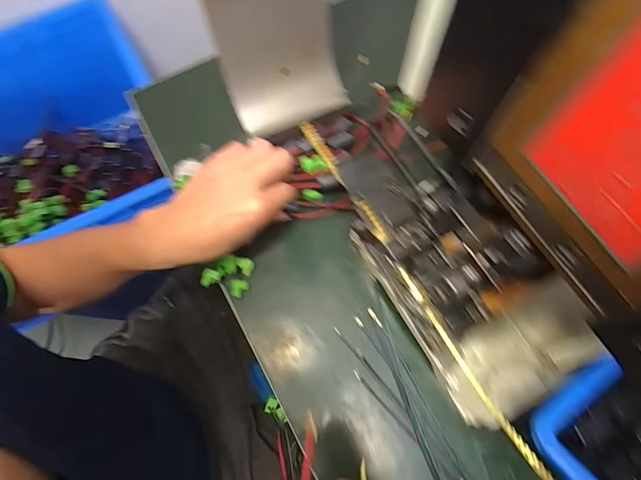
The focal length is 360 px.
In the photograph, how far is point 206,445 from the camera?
0.477 meters

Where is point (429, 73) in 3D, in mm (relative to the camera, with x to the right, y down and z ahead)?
(51, -78, 169)

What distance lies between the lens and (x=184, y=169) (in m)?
0.455

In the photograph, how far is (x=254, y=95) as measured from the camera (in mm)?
377

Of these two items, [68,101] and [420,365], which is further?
[68,101]

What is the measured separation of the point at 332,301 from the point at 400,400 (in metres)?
0.122

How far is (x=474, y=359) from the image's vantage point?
13.57 inches

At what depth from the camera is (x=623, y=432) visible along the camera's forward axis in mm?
285

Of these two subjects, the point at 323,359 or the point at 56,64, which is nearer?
the point at 323,359

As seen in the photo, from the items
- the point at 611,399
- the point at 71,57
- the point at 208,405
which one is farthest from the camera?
the point at 71,57

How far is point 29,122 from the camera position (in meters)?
0.670

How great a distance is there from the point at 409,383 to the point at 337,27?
0.396 m

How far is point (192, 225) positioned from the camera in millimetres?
323

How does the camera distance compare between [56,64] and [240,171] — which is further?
[56,64]

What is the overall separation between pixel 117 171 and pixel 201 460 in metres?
0.529

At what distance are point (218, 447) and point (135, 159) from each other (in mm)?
539

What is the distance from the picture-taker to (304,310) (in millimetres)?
400

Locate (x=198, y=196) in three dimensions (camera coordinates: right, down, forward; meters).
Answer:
(-0.114, -0.040, 0.333)

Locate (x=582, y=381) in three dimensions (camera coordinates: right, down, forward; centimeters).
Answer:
(22.1, 12.0, 30.5)

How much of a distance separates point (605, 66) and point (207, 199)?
0.294 m

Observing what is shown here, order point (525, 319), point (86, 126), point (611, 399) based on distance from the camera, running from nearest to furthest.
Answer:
point (611, 399) → point (525, 319) → point (86, 126)

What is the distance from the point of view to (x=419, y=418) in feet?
1.186

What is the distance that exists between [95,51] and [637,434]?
33.48 inches
